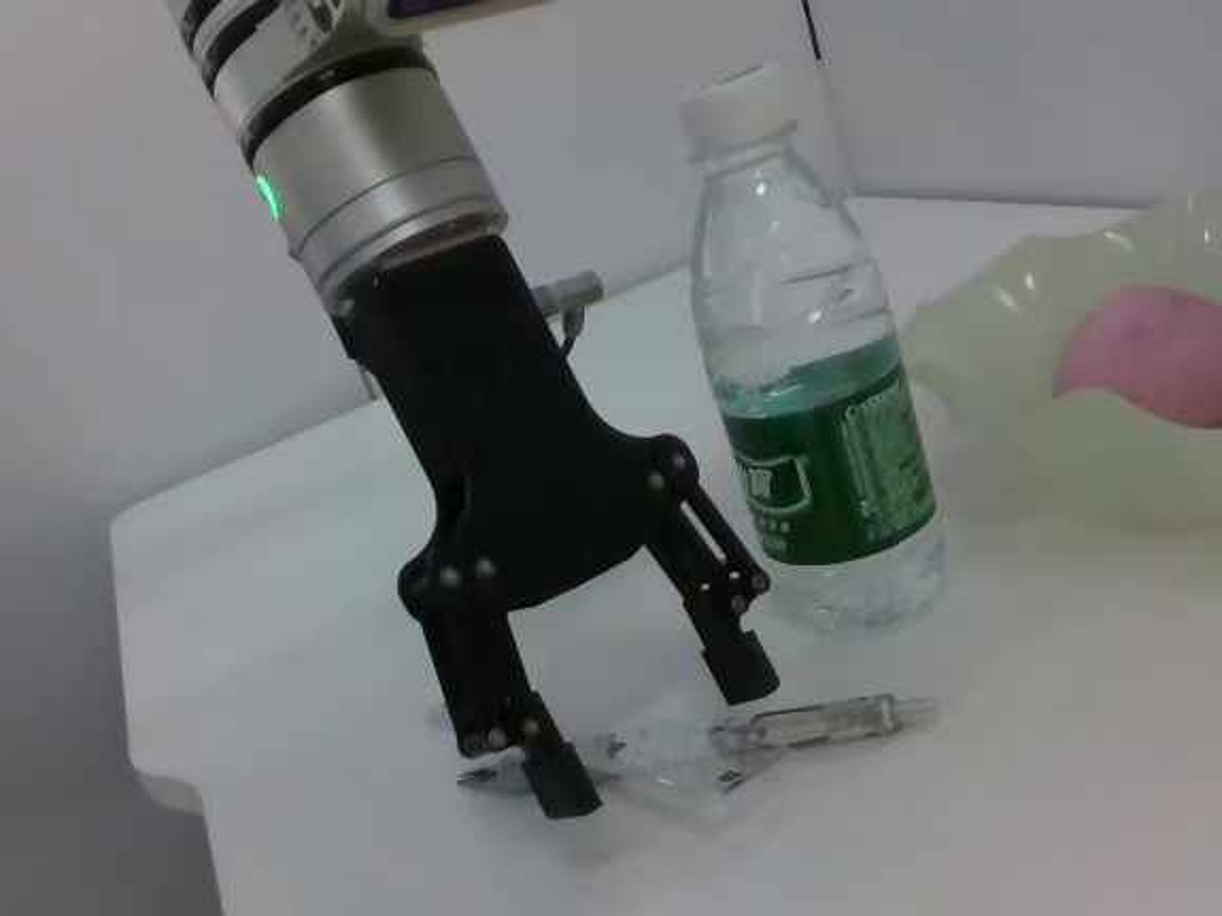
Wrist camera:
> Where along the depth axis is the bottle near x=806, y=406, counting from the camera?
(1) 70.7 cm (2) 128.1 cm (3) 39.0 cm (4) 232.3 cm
3
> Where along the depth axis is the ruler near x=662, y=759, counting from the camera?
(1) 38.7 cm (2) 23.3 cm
1
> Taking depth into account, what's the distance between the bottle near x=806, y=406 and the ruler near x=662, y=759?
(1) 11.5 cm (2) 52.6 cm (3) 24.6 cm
1
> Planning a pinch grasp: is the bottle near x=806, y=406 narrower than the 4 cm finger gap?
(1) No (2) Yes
1
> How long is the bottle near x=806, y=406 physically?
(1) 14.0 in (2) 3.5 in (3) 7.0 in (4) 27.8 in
3
